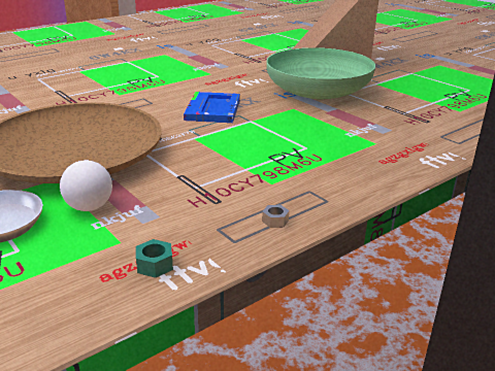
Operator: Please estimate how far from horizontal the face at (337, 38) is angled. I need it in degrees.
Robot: Approximately 90°
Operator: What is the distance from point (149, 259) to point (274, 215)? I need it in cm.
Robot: Approximately 11 cm
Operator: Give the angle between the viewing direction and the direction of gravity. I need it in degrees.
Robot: Approximately 61°
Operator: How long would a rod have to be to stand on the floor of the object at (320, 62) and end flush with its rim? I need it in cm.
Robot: Approximately 4 cm
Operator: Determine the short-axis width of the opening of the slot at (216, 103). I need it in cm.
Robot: Approximately 3 cm
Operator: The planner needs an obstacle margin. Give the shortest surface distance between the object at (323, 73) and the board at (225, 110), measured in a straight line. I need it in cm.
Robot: Approximately 5 cm
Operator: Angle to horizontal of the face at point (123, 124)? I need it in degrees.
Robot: Approximately 26°
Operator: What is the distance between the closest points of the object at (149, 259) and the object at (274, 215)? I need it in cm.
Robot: Approximately 9 cm
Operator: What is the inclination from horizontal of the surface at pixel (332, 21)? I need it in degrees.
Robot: Approximately 51°
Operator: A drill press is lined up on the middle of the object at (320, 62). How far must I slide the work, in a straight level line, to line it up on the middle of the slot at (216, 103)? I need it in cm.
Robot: Approximately 15 cm
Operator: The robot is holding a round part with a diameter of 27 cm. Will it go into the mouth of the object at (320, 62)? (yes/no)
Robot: No
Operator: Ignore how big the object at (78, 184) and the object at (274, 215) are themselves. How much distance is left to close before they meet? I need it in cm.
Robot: Approximately 13 cm
